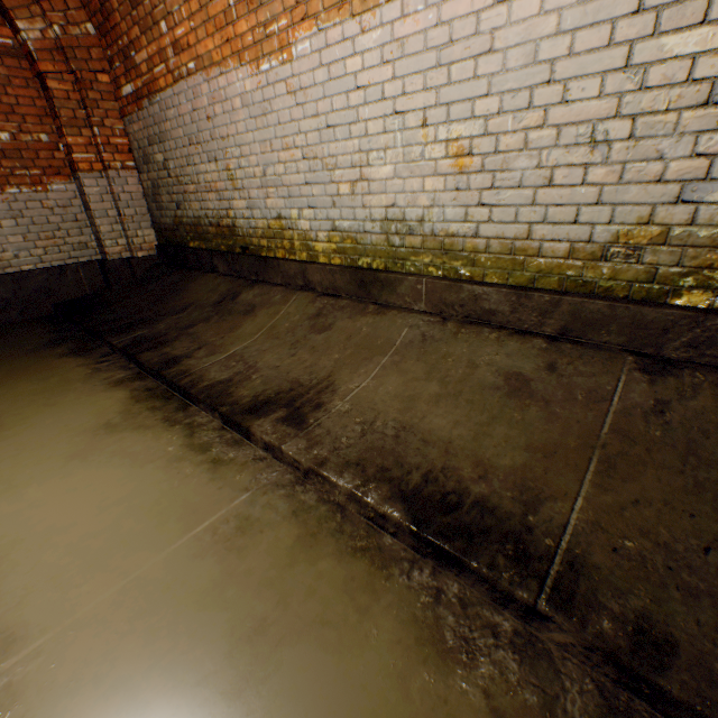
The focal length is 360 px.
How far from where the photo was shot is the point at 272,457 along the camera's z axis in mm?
1986

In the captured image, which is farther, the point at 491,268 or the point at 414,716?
the point at 491,268

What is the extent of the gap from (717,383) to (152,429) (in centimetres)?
301

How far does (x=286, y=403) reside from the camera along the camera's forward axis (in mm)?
2217

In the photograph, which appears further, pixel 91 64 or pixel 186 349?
pixel 91 64

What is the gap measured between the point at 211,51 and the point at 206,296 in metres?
2.21

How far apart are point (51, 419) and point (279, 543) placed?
80.9 inches

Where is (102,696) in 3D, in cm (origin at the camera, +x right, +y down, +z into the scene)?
(-76, 100, 107)

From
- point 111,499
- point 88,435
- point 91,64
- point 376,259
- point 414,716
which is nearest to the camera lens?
point 414,716

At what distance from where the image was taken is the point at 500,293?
2.21 m

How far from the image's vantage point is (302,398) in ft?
7.36

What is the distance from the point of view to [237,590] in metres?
1.33

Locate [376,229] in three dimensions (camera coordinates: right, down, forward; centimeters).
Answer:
(13, -99, 276)

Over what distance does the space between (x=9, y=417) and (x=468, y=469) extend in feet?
10.0

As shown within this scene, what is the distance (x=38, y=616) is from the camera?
4.21ft

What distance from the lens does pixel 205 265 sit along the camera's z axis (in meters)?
4.47

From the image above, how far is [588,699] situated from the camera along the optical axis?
100 centimetres

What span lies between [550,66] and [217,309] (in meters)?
3.19

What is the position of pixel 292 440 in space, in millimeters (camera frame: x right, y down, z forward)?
(-355, 432, 1907)

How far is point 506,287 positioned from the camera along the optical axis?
2203 millimetres

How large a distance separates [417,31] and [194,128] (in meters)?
2.73

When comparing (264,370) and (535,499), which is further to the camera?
(264,370)

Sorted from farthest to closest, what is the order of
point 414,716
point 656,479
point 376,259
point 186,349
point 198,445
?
point 186,349
point 376,259
point 198,445
point 656,479
point 414,716
